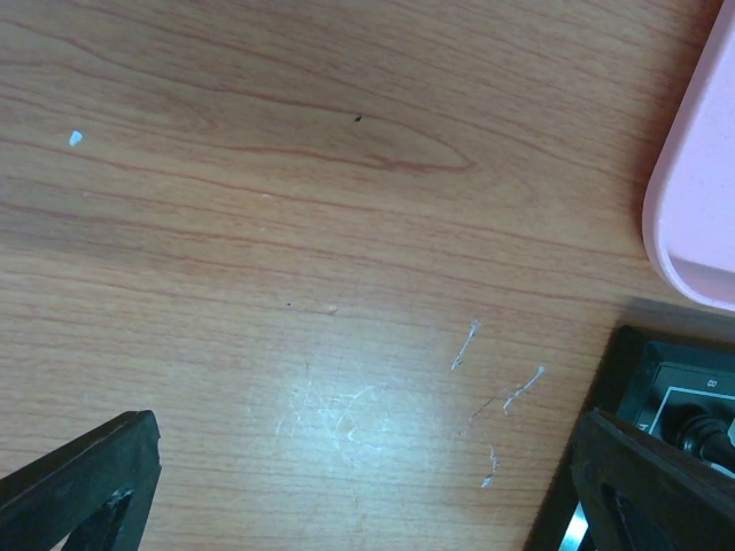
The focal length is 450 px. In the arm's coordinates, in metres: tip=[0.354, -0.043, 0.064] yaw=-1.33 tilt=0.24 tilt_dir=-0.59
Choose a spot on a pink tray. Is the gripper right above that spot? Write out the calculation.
Pink tray: pixel (690, 195)
Where the gripper would land: (338, 342)
Gap right in the picture: about 0.117 m
Gap up in the picture: about 0.045 m
Picture right, in the arm's axes = (cos(yaw), sin(yaw)) = (cos(-1.33), sin(-1.33)) = (0.238, -0.971)
Picture up, in the arm's axes = (-sin(yaw), cos(yaw)) = (0.971, 0.238)
Move = gap right * picture right + gap up * picture up = 0.117 * (0.238, -0.971) + 0.045 * (0.971, 0.238) = (0.072, -0.103) m
Goal = tip + move = (0.354, -0.043) + (0.072, -0.103) = (0.426, -0.146) m
Length of the move = sqrt(0.072^2 + (-0.103)^2) = 0.126 m
Lined up (within 0.02 m)? 0.126 >= 0.02, so no
